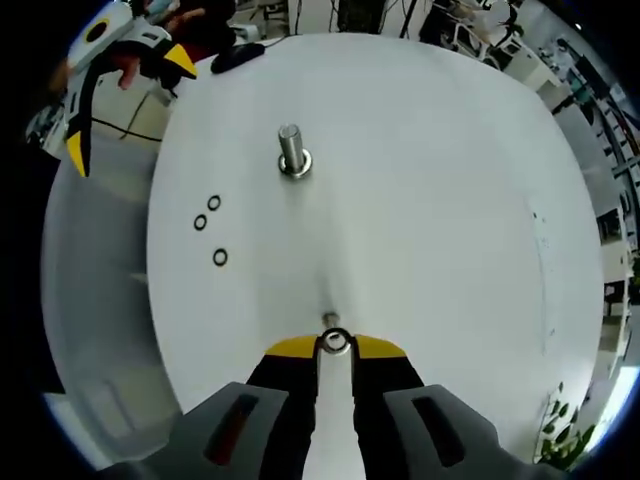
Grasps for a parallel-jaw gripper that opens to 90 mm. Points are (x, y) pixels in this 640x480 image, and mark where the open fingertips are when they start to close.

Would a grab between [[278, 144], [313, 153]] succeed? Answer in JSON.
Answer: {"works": true}

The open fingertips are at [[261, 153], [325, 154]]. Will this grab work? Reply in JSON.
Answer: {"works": true}

